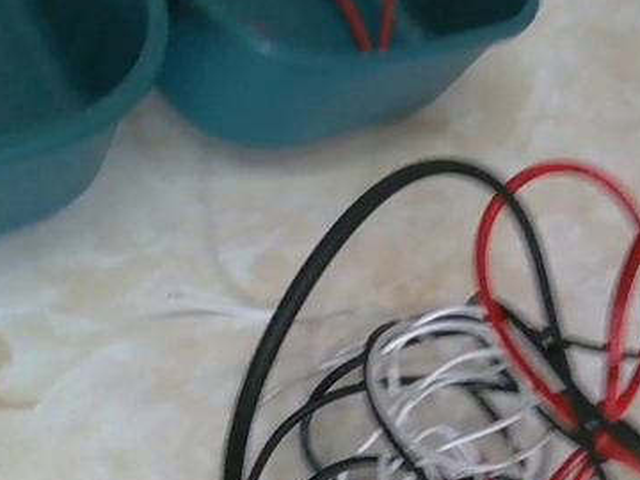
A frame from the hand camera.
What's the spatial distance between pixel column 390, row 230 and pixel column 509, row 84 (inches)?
approx. 4.9 inches
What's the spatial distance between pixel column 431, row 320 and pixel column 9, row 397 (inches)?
approx. 5.3 inches
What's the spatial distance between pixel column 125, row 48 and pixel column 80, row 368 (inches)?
approx. 3.7 inches
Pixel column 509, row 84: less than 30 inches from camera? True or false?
true
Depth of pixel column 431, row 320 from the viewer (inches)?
approx. 9.7 inches
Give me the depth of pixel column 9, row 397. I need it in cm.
approx. 19.9 centimeters
